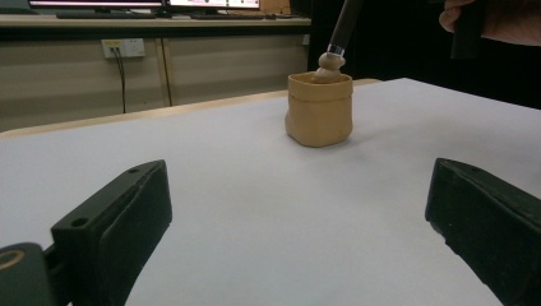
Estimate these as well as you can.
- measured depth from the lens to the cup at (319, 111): 311 millimeters
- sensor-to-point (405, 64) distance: 1117 millimeters
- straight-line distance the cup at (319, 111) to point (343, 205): 117 millimeters
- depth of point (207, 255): 190 millimeters
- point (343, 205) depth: 240 millimeters
